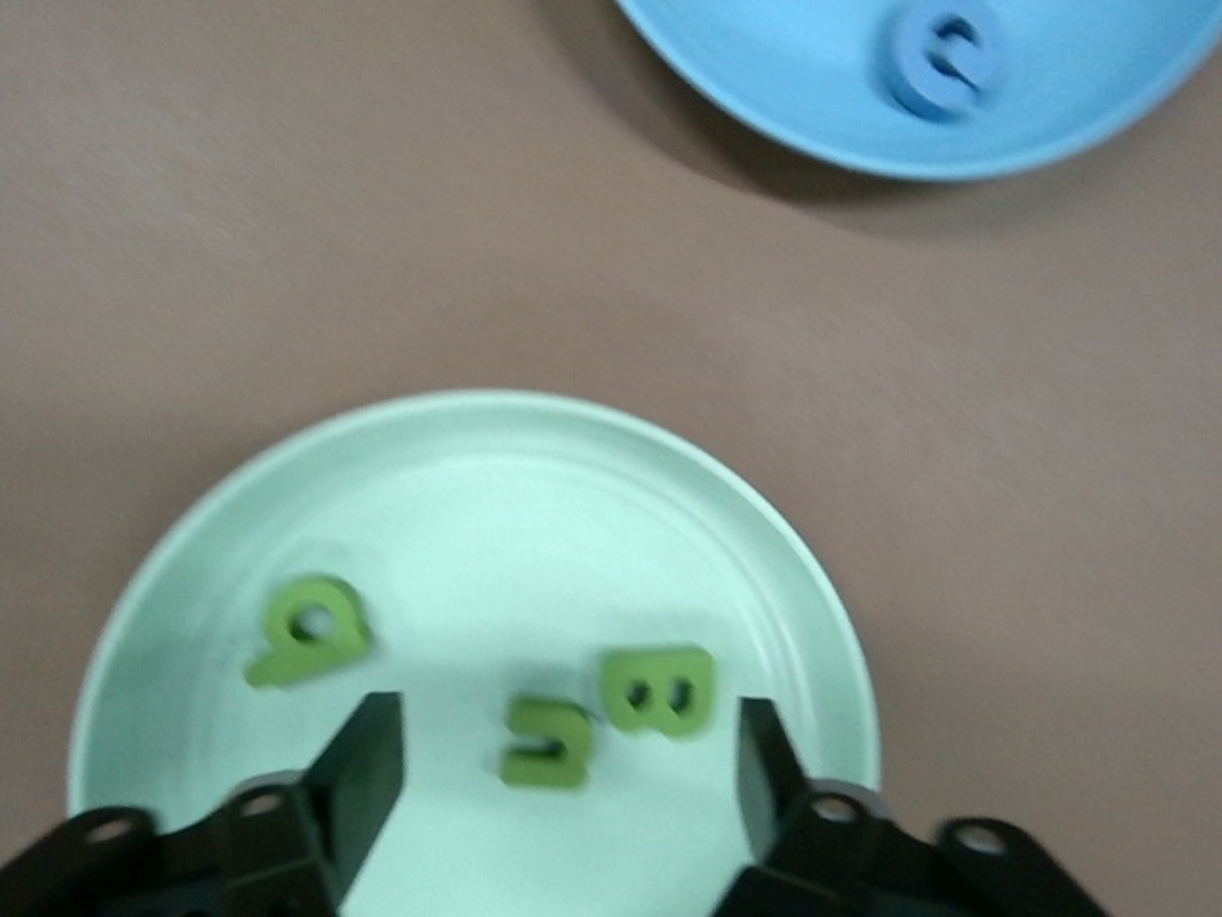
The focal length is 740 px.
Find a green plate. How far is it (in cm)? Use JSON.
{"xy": [520, 535], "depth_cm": 19.9}
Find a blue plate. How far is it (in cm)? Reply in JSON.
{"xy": [795, 67], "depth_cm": 19.9}
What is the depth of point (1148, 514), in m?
0.226
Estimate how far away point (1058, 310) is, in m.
0.217
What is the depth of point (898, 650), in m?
0.220
